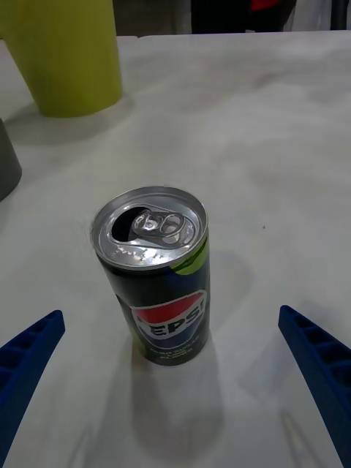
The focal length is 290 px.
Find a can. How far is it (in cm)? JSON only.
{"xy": [155, 274], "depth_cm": 11.3}
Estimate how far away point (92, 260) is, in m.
0.254
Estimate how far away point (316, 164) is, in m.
0.328
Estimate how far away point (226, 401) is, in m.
0.168
